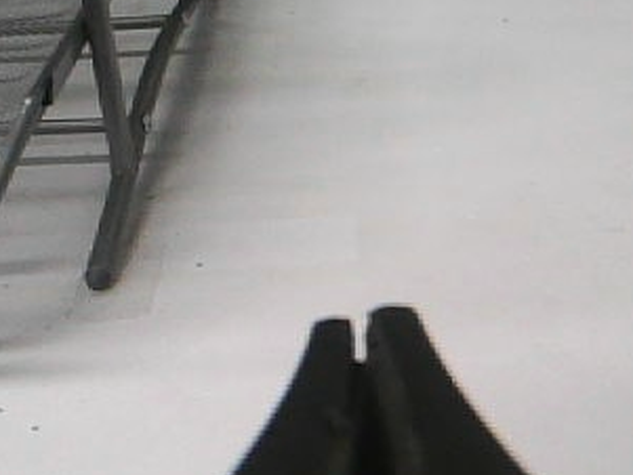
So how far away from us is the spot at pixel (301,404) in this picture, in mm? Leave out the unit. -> 93
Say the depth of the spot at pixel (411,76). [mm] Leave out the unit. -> 496
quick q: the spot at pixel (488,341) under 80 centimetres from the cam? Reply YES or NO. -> YES
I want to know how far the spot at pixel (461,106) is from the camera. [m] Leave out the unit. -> 0.471
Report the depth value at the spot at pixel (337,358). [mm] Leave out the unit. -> 103
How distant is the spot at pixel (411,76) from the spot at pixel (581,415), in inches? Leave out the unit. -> 8.6
